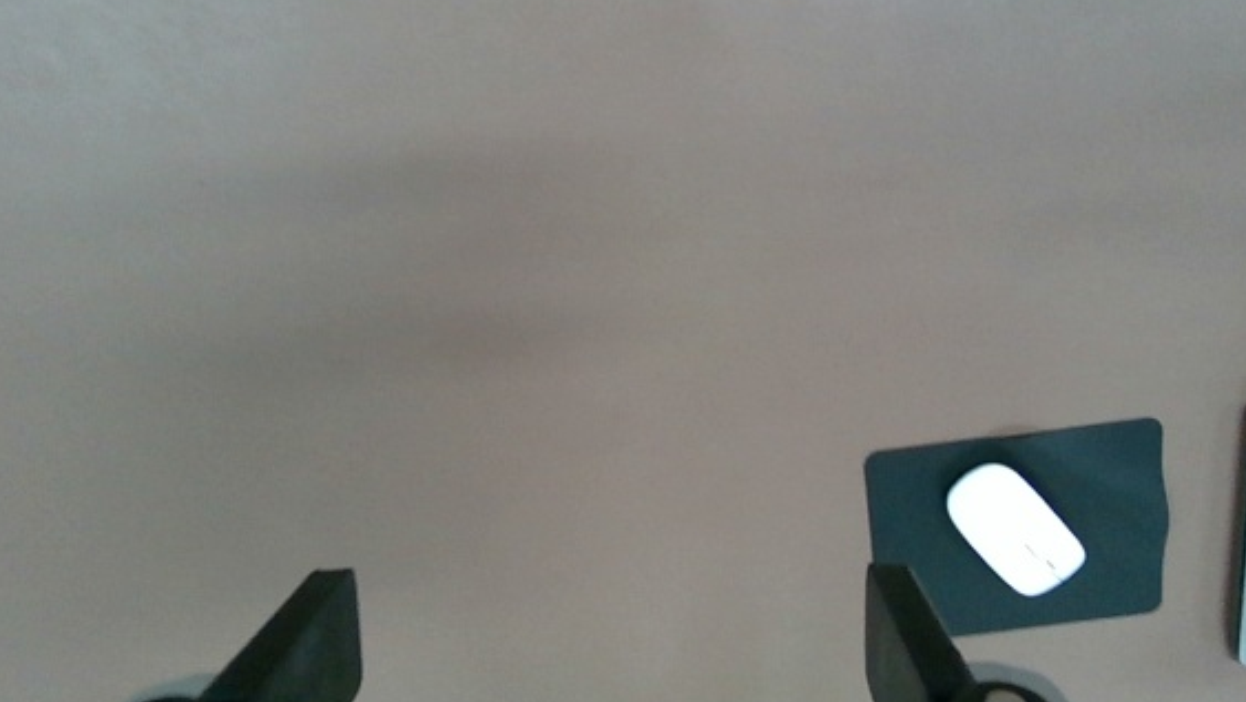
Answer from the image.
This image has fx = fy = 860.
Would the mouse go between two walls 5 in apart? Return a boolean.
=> true
